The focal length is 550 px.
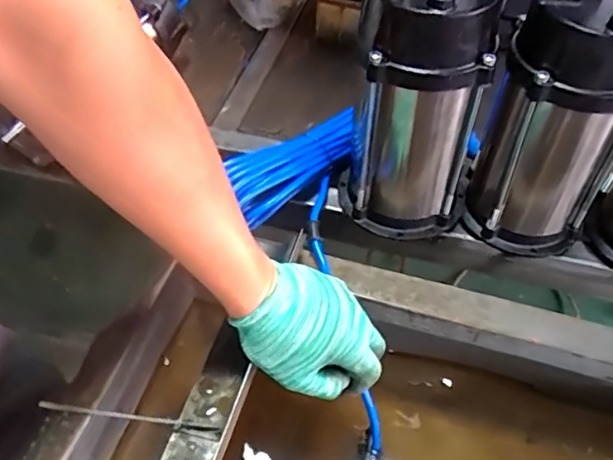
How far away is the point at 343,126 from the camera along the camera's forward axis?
0.60 meters

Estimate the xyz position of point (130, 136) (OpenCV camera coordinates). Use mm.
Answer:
(-97, -52, 314)

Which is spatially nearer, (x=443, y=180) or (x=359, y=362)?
(x=359, y=362)

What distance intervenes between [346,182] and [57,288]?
3.836 ft

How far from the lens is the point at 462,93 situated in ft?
1.49

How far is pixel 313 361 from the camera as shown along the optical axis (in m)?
0.43

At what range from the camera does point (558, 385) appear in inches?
21.82

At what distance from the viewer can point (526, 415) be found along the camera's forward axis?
0.59 metres

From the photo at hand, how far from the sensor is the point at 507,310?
0.53 metres

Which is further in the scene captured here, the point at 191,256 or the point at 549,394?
the point at 549,394

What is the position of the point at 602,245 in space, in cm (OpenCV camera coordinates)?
(32.0, 1.7, 57.0)

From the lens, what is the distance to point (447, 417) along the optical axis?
0.62 metres

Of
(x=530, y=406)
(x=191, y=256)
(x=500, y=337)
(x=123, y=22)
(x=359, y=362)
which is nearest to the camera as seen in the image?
(x=123, y=22)

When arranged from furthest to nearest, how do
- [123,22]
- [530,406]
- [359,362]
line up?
1. [530,406]
2. [359,362]
3. [123,22]

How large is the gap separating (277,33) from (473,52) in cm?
48.8

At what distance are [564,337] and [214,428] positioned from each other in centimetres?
33.4

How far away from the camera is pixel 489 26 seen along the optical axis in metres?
0.45

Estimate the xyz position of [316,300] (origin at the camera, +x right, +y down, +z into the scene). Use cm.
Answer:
(0.9, 5.8, 44.6)

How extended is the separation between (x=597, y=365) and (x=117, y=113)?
476 mm

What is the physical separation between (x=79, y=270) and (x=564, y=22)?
1.42 meters

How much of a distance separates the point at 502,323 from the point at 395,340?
0.12 m

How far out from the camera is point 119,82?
294 millimetres
